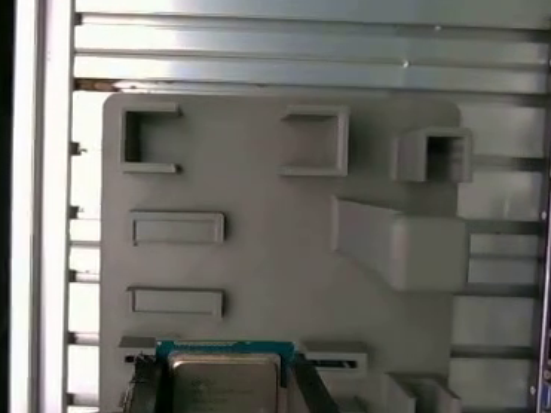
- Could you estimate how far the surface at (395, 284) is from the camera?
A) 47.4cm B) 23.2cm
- B
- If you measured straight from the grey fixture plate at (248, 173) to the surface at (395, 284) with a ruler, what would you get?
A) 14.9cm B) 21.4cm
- A
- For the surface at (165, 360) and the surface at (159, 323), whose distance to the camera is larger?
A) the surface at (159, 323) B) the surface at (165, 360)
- A
